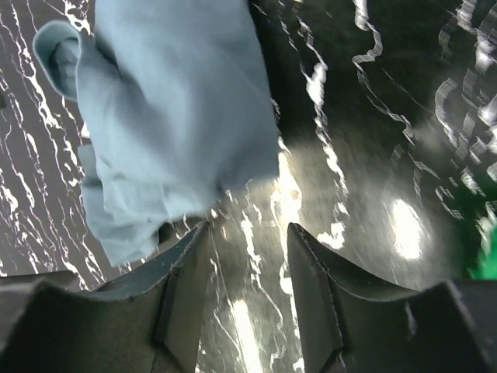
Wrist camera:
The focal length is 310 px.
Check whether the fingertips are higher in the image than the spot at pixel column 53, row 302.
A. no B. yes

B.

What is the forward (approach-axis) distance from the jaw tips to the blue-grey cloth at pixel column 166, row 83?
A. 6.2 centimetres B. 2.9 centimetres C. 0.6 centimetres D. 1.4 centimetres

A.

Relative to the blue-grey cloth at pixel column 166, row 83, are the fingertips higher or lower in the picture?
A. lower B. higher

A.

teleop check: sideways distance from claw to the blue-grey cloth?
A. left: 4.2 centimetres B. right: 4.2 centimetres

A.

